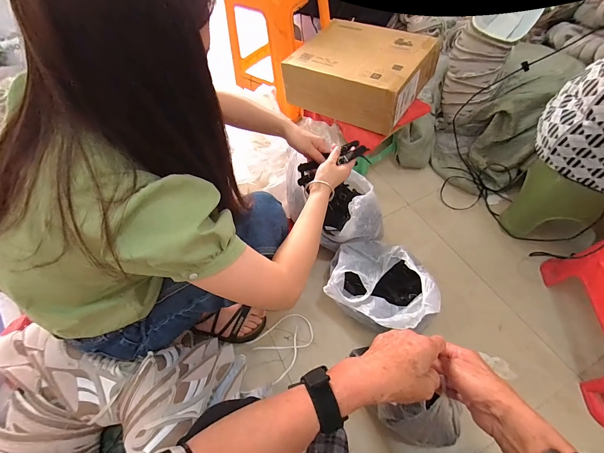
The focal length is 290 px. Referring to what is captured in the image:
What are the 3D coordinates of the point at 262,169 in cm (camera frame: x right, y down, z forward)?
(-14.1, -20.3, 102.1)

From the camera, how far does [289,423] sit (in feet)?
0.84

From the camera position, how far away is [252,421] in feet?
0.85

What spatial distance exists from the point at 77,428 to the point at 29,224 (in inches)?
19.81

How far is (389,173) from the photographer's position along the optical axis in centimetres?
109.6

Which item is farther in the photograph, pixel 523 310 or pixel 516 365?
pixel 523 310

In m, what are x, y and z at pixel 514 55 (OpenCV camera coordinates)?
(0.958, -0.772, 1.297)

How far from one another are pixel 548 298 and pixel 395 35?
89.1 cm

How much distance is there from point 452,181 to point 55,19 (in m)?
1.07

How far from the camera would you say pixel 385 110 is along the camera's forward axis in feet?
2.67

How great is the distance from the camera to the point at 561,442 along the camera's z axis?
10.36 inches

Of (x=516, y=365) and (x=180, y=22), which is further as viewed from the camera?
(x=516, y=365)

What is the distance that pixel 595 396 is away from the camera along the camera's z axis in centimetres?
61.8

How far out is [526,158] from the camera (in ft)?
3.20

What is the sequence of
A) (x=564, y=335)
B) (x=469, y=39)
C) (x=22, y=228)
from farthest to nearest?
(x=469, y=39)
(x=564, y=335)
(x=22, y=228)

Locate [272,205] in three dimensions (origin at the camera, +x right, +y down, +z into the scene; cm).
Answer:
(-5.4, -3.8, 52.5)

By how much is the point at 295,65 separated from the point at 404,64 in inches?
12.65

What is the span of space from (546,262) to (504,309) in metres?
0.21

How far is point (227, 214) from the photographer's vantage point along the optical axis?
42.1 centimetres

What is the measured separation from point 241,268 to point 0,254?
0.30 metres

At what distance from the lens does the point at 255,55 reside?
1.40 meters

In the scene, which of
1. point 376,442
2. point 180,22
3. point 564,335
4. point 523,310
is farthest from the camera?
point 523,310
